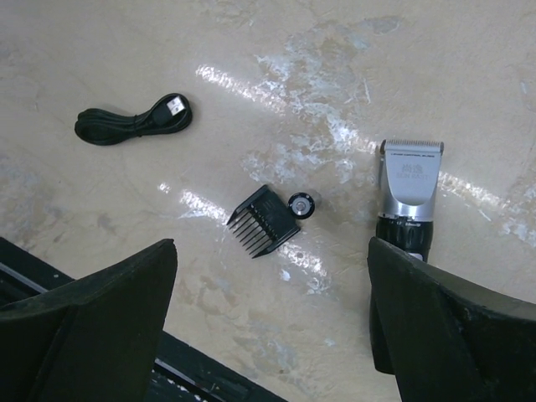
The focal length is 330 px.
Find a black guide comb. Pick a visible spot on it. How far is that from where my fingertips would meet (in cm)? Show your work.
Where the fingertips would meet: at (271, 245), depth ~ 14.9 cm
Black guide comb: at (263, 222), depth ~ 28.2 cm
Forward = object depth - fingertip depth = 28.2 - 14.9 = 13.3 cm
Right of the fingertips ~ -0.8 cm
Down from the fingertips ~ -0.4 cm
Total distance = sqrt(forward**2 + right**2 + down**2) = sqrt(13.3**2 + (-0.8)**2 + (-0.4)**2) = 13.3 cm
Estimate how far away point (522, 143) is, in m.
0.248
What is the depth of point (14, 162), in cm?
33.7
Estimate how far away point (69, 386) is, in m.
0.073
